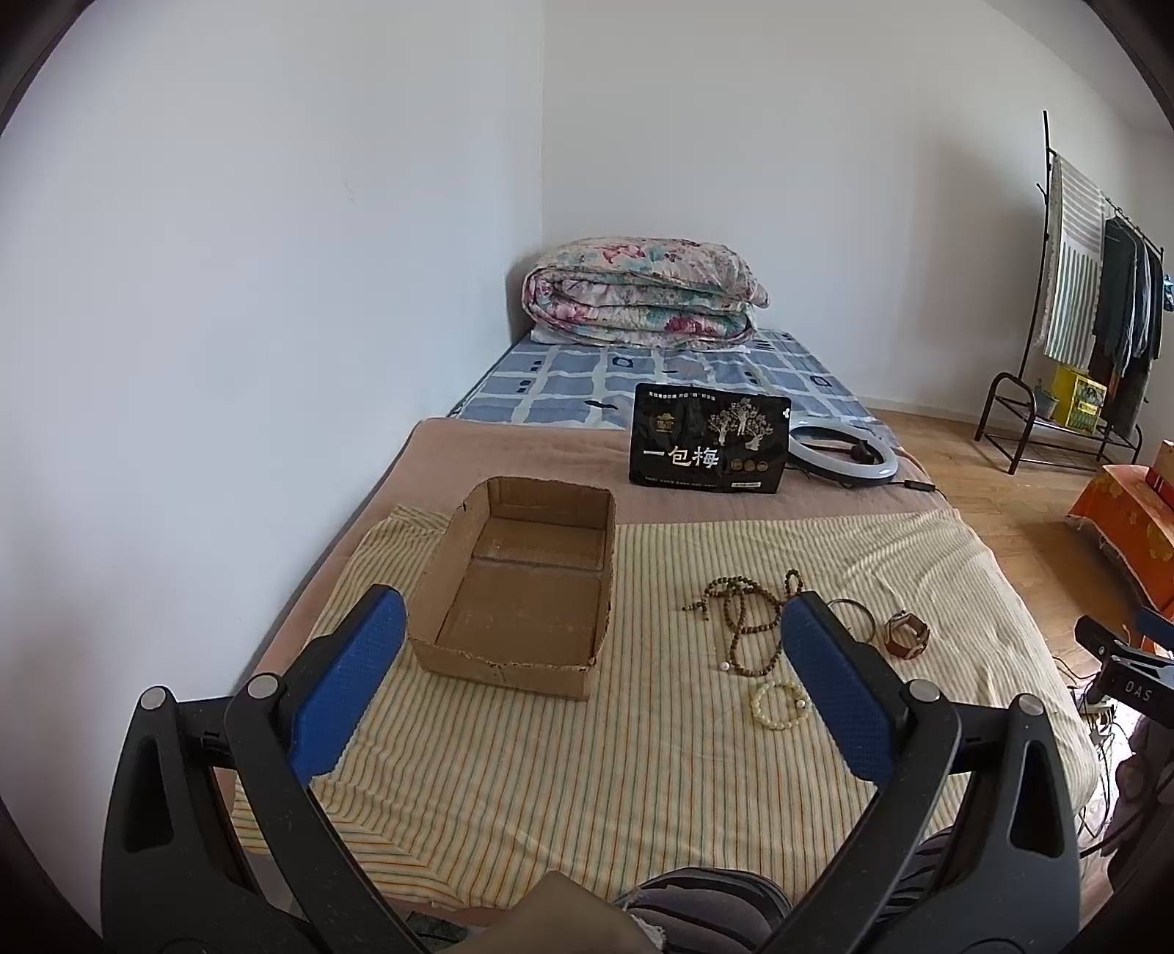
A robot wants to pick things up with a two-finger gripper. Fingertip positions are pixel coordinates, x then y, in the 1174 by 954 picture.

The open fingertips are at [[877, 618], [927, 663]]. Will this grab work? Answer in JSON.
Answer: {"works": true}

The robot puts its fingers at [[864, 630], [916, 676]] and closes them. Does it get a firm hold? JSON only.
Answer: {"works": false, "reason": "slips"}

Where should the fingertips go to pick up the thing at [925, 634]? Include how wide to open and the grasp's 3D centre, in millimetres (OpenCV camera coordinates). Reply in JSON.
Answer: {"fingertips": [[880, 619], [929, 657]], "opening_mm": 81, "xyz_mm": [357, 198, 392]}

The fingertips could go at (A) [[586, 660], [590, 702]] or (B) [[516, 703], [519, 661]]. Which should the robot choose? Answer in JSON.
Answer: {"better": "B", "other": "off_balance"}

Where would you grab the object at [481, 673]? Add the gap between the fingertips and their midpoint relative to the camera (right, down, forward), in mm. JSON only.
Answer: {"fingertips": [[497, 703], [508, 656]], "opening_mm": 49, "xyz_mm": [-74, 184, 350]}

